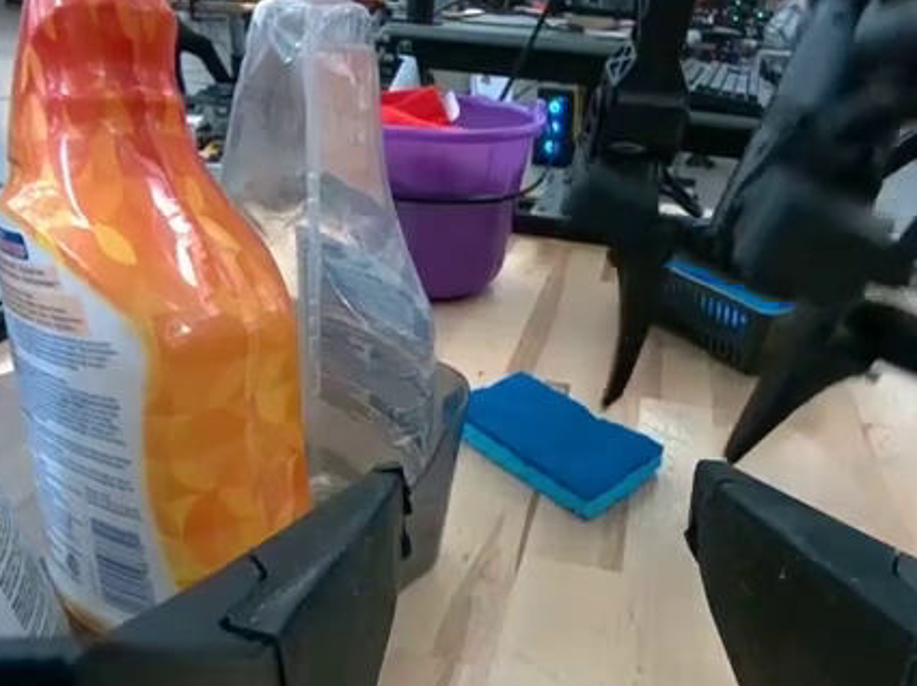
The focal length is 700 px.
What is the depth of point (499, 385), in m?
0.410
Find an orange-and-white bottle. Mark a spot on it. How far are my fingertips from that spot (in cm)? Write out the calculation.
Where the fingertips would meet: at (556, 492), depth ≈ 11.0 cm
Orange-and-white bottle: at (141, 344), depth ≈ 18.8 cm
Forward = object depth - fingertip depth = 18.8 - 11.0 = 7.8 cm
Right of the fingertips ≈ -10.5 cm
Down from the fingertips ≈ -2.6 cm
Distance = √(forward² + right² + down²) = √(7.8² + (-10.5)² + (-2.6)²) = 13.3 cm
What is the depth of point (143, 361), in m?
0.189
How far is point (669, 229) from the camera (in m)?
0.310
